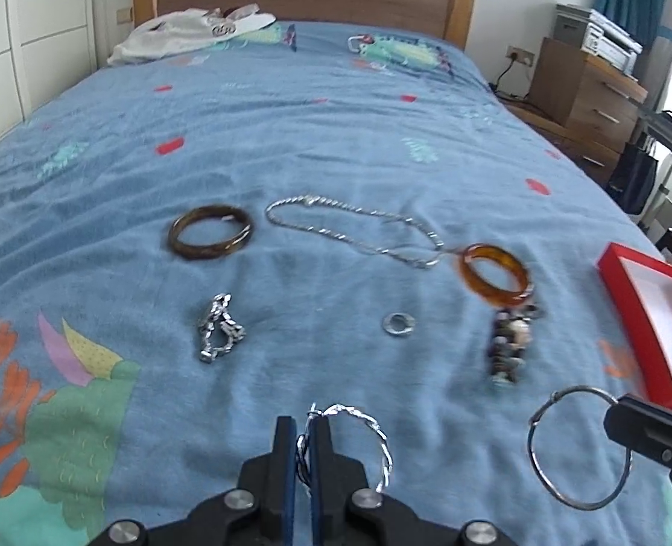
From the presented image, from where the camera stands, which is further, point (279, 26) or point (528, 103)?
point (528, 103)

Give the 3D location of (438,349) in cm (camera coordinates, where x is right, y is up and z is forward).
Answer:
(7.4, -5.2, 25.4)

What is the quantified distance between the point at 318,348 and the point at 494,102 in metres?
1.125

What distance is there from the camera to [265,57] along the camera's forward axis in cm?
98.3

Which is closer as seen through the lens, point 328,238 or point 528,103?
point 328,238

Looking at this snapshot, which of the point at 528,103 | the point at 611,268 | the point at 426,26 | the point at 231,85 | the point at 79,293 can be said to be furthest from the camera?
the point at 528,103

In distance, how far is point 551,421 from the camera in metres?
0.218

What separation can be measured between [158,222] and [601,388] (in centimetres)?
41.8

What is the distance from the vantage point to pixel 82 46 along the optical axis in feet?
4.138

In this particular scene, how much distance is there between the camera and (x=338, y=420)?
0.210 meters

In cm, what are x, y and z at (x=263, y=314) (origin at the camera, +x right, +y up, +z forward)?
(-5.1, -2.9, 25.8)

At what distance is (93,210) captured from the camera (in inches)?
12.59

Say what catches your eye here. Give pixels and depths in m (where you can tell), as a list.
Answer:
- blue bedspread (308, 133): 0.503 m
- twisted silver bangle (372, 435)

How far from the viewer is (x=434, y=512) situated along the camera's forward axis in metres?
0.172

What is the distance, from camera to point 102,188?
0.346m

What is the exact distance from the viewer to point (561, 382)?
24.3cm

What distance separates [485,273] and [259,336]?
0.690 feet

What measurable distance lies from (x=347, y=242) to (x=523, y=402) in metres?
0.194
